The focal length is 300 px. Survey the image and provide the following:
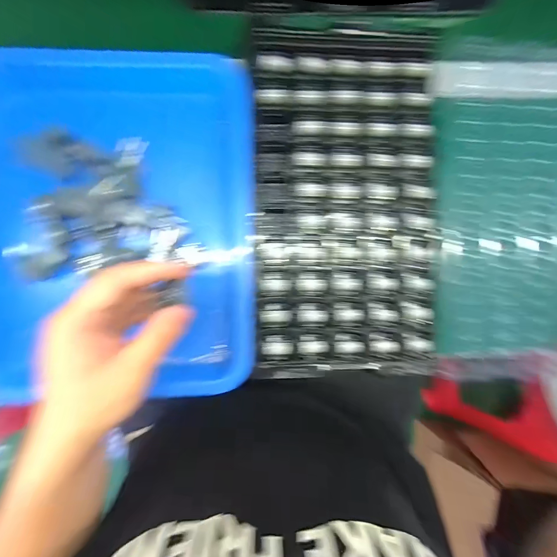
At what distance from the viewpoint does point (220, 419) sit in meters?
0.433

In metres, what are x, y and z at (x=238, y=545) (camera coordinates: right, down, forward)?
(-0.028, 0.184, 0.210)

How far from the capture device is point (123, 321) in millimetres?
210

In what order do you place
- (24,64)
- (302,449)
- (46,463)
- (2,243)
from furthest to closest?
1. (302,449)
2. (2,243)
3. (24,64)
4. (46,463)

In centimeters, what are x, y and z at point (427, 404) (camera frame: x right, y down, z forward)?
(52.3, 44.3, 107.2)

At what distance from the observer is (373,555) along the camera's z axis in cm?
21.0

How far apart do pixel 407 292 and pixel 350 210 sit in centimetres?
10.6

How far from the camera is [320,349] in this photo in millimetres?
316

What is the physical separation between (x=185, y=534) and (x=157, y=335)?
14.0 centimetres

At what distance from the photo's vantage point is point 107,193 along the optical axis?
11.75 inches

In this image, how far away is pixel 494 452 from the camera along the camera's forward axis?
757 mm

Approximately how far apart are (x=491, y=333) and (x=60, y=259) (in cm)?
46.7

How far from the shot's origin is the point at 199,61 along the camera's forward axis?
0.299m

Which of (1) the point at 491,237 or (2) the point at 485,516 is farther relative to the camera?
(2) the point at 485,516

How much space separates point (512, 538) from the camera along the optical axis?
2.163 feet

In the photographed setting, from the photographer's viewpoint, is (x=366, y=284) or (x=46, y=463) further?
(x=366, y=284)

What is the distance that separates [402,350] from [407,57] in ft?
1.016

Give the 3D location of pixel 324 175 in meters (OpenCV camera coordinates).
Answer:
(0.048, -0.108, 0.318)

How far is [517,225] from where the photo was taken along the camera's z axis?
35.9cm

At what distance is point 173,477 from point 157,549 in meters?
0.200

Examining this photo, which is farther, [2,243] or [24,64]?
[2,243]

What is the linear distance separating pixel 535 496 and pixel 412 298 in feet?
2.170

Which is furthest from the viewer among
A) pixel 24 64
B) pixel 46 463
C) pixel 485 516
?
pixel 485 516
